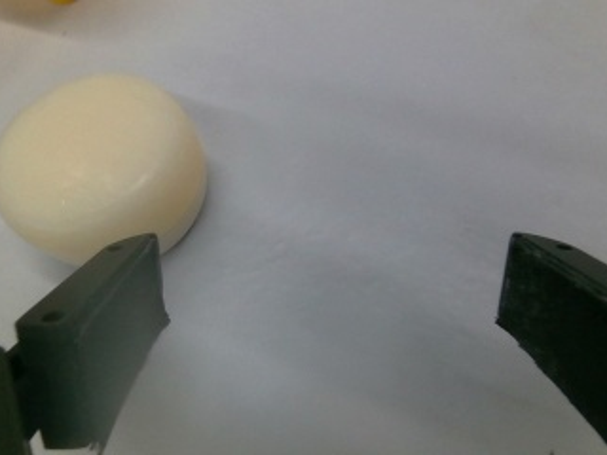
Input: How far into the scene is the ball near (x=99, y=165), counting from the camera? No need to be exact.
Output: 12 cm
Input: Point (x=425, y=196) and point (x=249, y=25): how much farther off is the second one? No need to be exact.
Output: 4 cm
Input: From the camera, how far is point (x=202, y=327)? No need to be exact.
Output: 14 cm
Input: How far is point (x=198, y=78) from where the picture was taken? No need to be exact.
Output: 19 cm
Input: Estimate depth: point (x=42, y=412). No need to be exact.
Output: 6 cm
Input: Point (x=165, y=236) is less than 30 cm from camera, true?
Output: yes
